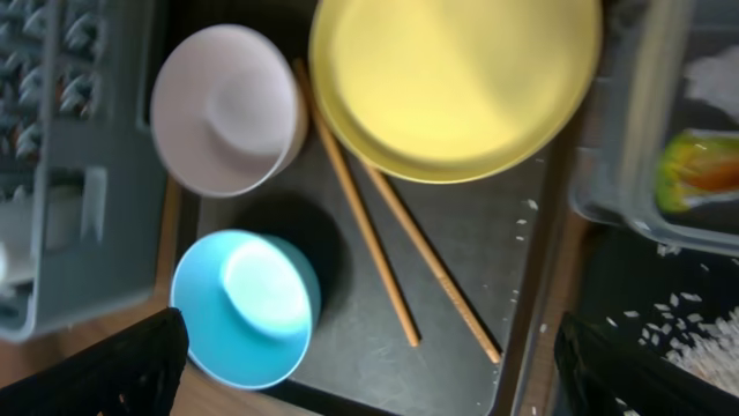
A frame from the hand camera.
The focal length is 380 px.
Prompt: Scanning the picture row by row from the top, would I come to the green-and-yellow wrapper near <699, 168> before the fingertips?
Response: Yep.

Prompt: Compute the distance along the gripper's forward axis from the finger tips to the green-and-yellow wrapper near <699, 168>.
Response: 0.136 metres along the approach axis.

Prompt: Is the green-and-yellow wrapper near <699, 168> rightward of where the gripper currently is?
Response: Yep

